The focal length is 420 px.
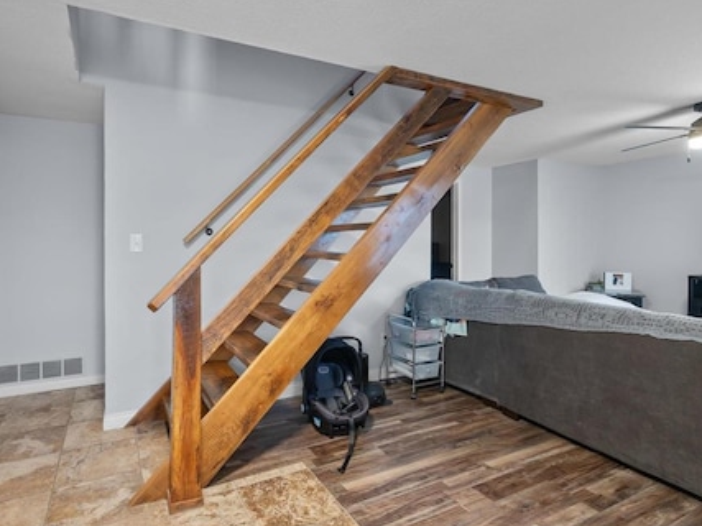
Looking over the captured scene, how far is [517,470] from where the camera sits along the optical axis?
7.60 feet

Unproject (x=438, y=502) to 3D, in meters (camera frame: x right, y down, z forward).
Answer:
(0.39, 1.10, 2.00)

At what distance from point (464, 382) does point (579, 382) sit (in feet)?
3.16

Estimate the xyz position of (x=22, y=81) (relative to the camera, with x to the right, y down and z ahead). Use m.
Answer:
(-2.01, -1.11, 2.41)

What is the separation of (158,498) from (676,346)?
99.8 inches

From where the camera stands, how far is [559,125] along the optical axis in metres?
3.88

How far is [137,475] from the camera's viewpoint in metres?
2.04

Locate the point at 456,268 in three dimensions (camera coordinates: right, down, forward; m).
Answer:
(1.36, 0.08, 5.79)

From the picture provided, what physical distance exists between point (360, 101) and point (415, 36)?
0.41 m

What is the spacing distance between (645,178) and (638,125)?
2028mm

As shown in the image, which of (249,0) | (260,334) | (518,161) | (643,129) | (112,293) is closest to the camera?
(249,0)

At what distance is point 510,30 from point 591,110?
172 cm

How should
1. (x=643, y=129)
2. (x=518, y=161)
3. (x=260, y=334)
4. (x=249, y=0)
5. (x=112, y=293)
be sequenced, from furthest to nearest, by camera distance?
1. (x=518, y=161)
2. (x=643, y=129)
3. (x=260, y=334)
4. (x=112, y=293)
5. (x=249, y=0)

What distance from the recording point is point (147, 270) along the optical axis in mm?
2664

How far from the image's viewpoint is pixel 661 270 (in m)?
5.49

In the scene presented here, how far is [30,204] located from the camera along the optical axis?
3048 mm

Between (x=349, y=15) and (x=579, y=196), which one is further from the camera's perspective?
(x=579, y=196)

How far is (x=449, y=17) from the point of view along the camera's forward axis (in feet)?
6.52

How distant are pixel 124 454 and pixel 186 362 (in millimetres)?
966

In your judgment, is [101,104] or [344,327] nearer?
[101,104]

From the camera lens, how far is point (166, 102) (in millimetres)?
2701

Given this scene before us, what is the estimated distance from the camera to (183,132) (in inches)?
109
